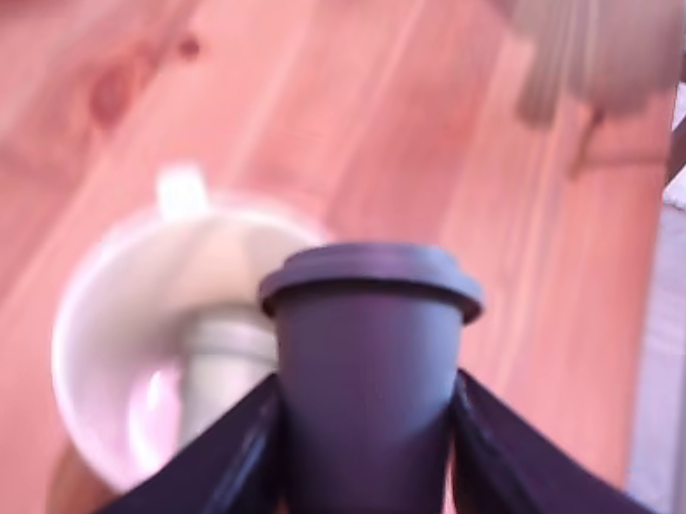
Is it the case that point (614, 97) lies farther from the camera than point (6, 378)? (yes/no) yes
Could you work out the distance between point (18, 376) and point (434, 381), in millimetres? 200 millimeters
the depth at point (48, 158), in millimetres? 313 millimeters
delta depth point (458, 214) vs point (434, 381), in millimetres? 214 millimeters
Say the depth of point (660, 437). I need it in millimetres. 296 millimeters
